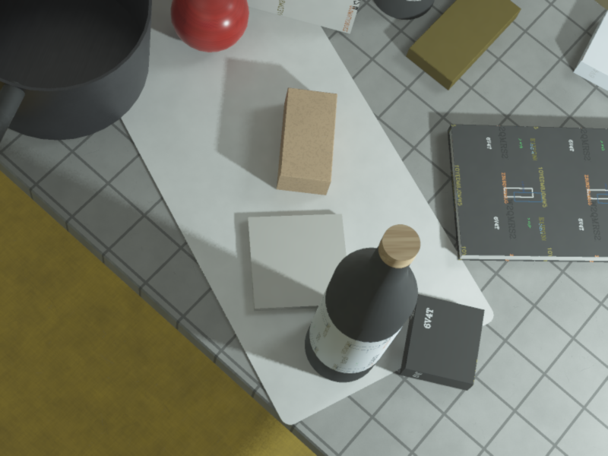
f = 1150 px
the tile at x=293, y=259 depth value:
1.2 m
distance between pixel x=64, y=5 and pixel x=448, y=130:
0.4 m
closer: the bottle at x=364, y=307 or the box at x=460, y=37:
the bottle
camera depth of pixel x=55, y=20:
1.2 m
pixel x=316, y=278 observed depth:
1.2 m
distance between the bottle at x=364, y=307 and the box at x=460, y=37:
0.5 m
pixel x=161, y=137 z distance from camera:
1.2 m
